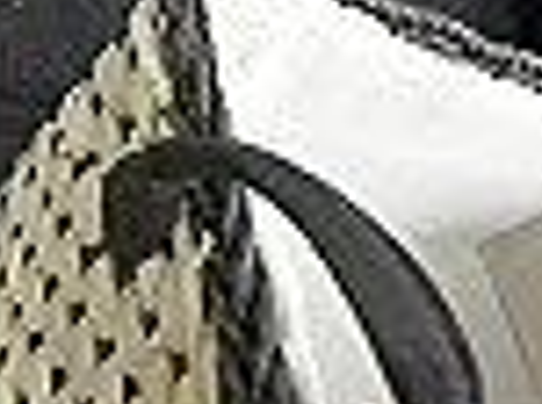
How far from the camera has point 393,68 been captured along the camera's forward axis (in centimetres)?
28.7

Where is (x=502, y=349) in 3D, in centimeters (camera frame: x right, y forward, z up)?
(16.4, 46.4, -10.5)

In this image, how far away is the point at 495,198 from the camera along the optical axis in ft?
1.392

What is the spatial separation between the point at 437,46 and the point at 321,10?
0.233ft

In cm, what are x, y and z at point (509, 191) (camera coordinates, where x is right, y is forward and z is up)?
(15.3, 41.5, 0.7)

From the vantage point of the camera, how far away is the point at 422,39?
284 mm

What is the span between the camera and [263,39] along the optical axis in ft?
0.813

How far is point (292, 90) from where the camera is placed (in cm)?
28.5

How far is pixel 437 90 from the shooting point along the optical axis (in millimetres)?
305

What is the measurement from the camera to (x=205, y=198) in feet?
0.569

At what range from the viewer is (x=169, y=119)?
0.197 metres

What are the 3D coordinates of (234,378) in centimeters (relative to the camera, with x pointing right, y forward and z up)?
(-0.9, 16.7, -4.5)

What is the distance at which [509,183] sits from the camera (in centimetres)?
40.6
